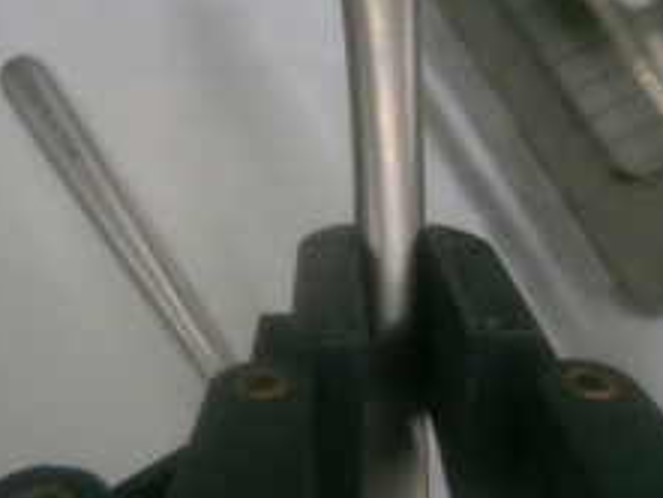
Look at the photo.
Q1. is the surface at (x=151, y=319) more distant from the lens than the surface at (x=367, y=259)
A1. Yes

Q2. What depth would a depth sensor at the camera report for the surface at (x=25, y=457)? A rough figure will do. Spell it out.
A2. Seventeen centimetres

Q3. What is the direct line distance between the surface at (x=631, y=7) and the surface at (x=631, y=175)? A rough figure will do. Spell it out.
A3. Four centimetres

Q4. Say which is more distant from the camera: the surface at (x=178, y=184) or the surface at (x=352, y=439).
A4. The surface at (x=178, y=184)

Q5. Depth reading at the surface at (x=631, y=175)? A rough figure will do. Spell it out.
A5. Sixteen centimetres

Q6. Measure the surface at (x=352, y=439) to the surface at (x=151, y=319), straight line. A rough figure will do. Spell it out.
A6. Eleven centimetres

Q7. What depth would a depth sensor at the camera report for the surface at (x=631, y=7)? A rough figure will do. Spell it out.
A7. Thirteen centimetres

